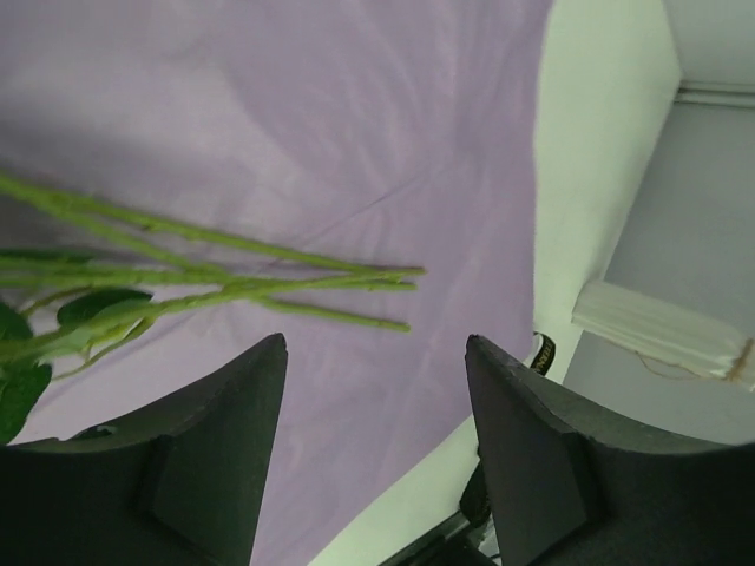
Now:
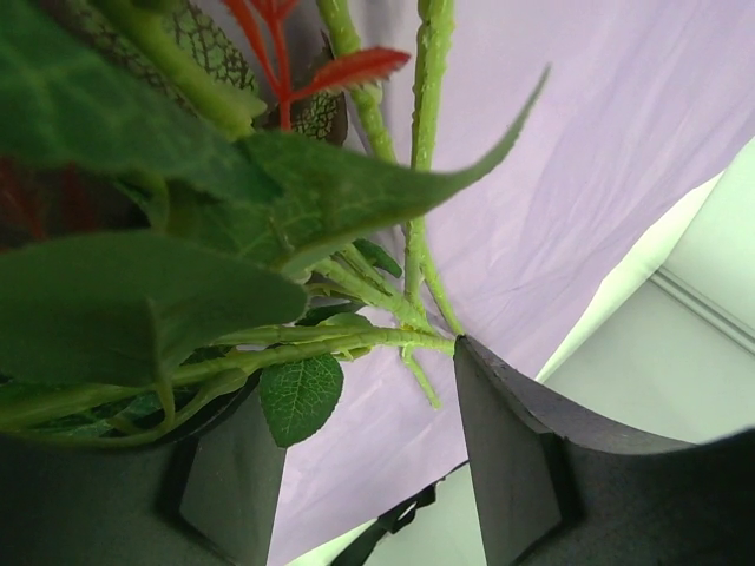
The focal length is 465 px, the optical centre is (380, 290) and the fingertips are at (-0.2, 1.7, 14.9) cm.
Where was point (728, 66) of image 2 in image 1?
out of view
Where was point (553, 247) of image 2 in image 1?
[377, 146]
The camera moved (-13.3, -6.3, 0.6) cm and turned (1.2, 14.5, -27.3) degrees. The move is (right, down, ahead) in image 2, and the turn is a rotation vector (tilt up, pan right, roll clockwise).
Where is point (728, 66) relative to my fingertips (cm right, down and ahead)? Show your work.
Match in image 1: out of view, so can't triangulate
Depth: about 24.6 cm
Right of the camera: about 18.7 cm
Down from the camera: about -12.0 cm
Offset = (right, down, depth) - fingertips = (18.7, -12.0, 24.6) - (-0.2, 1.7, 14.9) = (18.9, -13.7, 9.7) cm
Is that point where the fingertips would close? no
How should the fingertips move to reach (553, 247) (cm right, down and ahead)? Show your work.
Match in image 1: (377, 146)
Lens distortion: small
With the camera's turn undone = (377, 146) rotated by (-1.2, -14.5, 27.3) degrees = (328, 141)
Parallax in x = 328 - 553 = -225 px
Pixels from centre = 328 - 380 = -52 px
Depth = (focal length * move right - pixels from centre * move ahead) / parallax = (465 * (-13.3) - (-52) * 0.6) / (-225) = (-6184.5 - (-31.2)) / (-225) = -6153.3 / (-225) = 27.3 cm
Right of the camera = (x - centre x) * depth / focal length = (553 - 380) * 27.3 / 465 = 10.2 cm
Down from the camera = (y - centre y) * depth / focal length = (247 - 290) * 27.3 / 465 = -2.5 cm
Offset = (right, down, depth) - fingertips = (10.2, -2.5, 27.3) - (-0.2, 1.7, 14.9) = (10.4, -4.2, 12.4) cm
Is that point where the fingertips would close? no
